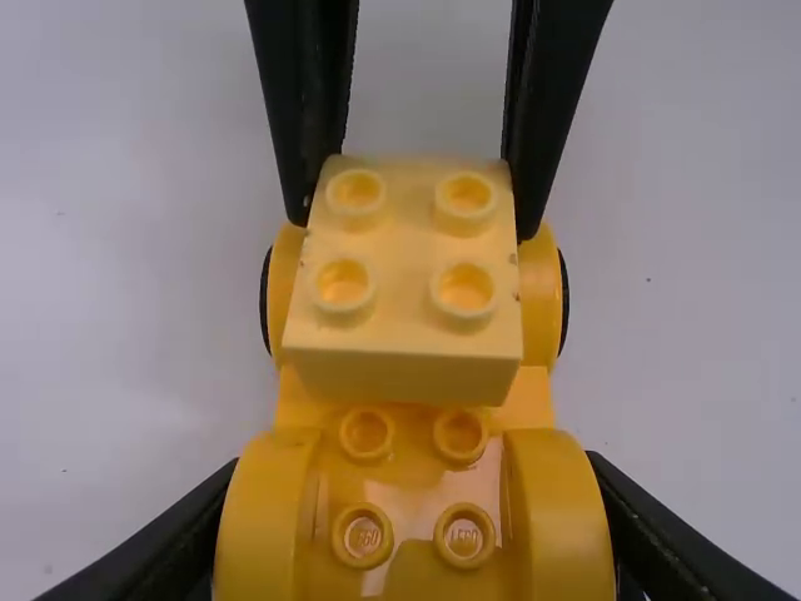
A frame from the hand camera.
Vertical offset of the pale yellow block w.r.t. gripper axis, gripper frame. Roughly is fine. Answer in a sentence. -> Nudge it 2 inches up.
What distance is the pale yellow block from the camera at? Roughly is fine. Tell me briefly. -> Around 3 inches.
